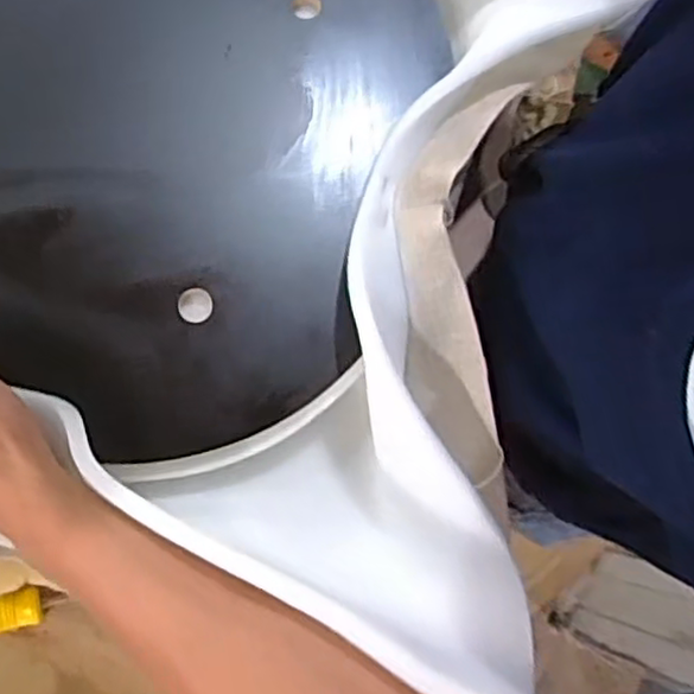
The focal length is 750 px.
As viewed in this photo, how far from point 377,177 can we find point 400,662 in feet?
0.857

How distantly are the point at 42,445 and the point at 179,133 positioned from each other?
212 mm

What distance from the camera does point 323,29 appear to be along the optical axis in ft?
1.617

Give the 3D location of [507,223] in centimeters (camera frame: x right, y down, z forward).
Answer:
(9.0, -7.6, 47.7)

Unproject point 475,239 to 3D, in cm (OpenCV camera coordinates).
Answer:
(8.2, -7.6, 54.0)

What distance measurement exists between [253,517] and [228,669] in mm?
127

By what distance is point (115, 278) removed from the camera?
1.404 ft

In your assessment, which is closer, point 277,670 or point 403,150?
point 277,670

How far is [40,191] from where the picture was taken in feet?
1.414

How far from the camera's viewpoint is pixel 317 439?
475 millimetres

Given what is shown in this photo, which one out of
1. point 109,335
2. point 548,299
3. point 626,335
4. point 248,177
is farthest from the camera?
point 248,177

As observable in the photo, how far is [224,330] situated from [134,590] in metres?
0.154

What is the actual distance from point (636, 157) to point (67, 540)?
297 mm

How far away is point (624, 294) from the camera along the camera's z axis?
299mm

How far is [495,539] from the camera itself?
0.396 m

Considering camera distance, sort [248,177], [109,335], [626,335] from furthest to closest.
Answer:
[248,177] → [109,335] → [626,335]

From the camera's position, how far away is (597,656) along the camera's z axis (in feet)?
4.487

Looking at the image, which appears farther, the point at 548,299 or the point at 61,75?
the point at 61,75

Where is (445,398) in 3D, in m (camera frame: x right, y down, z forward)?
(0.050, 0.025, 0.454)

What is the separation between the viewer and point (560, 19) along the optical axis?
45.2cm

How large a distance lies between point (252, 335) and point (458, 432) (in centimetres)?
12.3

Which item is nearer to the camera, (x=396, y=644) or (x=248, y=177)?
(x=396, y=644)

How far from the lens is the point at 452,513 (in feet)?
1.352
